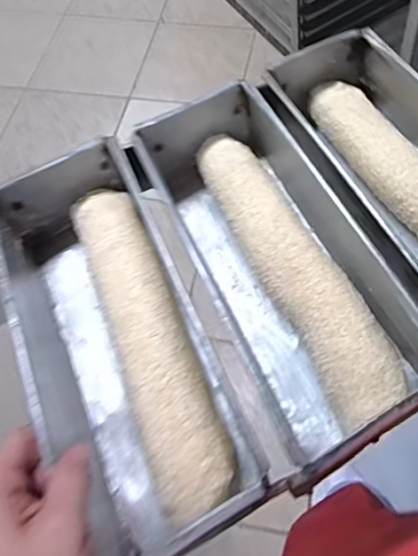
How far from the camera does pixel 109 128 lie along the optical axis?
1991mm

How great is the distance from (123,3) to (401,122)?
6.704 feet

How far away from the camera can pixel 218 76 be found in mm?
1946

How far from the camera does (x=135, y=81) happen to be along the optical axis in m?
2.017

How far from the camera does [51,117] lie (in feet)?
6.585

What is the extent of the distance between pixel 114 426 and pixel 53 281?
149 millimetres

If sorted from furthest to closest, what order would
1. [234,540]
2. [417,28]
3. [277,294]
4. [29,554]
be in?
[234,540] > [417,28] > [277,294] > [29,554]

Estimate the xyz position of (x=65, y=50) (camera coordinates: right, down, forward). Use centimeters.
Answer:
(-58.0, -90.8, 215.8)

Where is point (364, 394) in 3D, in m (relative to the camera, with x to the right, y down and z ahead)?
(0.114, 0.081, 0.423)

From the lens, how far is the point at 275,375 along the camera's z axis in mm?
486

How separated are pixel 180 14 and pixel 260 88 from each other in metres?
1.895

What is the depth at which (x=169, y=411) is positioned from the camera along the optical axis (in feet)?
1.471

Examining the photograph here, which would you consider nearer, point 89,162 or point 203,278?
point 203,278

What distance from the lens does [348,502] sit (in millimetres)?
771

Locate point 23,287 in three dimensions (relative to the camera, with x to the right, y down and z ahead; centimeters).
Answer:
(-15.5, 0.3, 51.1)

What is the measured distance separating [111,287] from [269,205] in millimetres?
154

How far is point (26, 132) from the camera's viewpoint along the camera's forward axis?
2.022 meters

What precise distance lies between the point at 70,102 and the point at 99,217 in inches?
64.67

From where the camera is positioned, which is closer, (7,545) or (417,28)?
(7,545)

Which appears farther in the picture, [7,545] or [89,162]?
[89,162]

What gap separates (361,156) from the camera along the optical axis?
0.512 meters

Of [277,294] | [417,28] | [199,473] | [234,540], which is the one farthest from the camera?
[234,540]

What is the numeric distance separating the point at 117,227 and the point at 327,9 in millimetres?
1503
